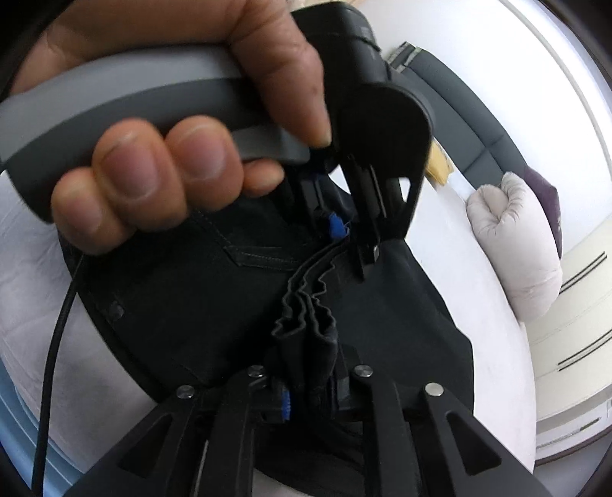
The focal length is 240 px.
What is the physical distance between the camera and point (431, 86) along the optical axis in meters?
1.142

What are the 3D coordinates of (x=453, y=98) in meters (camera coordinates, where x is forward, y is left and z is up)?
(1.117, -1.056, 1.209)

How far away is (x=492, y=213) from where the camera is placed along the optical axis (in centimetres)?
89.8

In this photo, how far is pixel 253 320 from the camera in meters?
0.138

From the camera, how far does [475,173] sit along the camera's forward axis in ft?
4.514

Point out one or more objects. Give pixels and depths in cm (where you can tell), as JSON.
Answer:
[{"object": "dark headboard", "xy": [459, 115], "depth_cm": 117.9}, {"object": "pale pillow", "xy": [516, 245]}, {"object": "yellow cushion", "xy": [438, 168]}]

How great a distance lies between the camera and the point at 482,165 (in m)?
1.304

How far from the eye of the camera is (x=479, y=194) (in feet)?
3.465

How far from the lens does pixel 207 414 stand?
0.065 metres

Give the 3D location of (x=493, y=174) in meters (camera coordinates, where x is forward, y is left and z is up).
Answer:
(1.292, -1.458, 0.711)

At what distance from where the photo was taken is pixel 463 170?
1.420 meters
